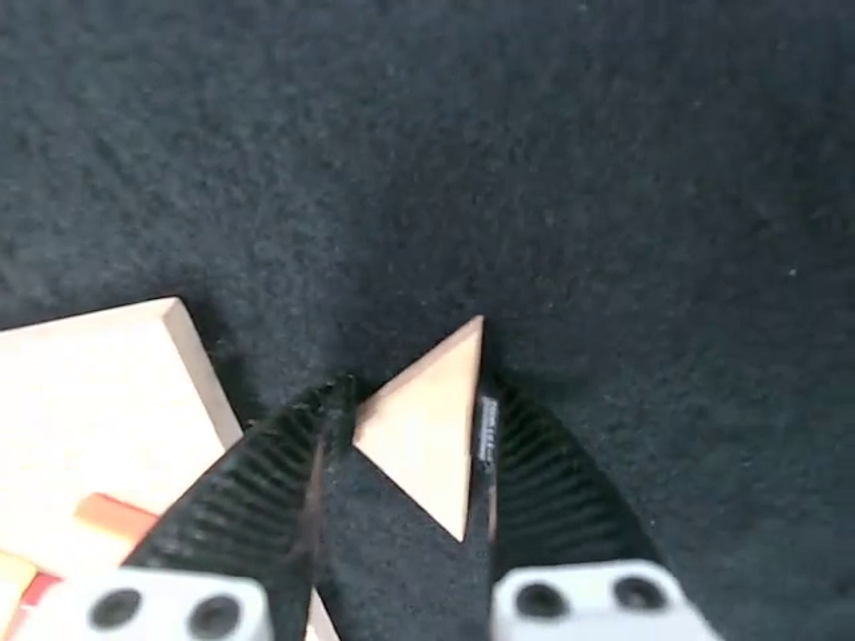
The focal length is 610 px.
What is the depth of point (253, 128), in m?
0.09
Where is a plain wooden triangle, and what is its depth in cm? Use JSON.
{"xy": [414, 430], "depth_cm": 11.4}
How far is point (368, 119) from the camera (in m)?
0.09
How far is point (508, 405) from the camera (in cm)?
10.8
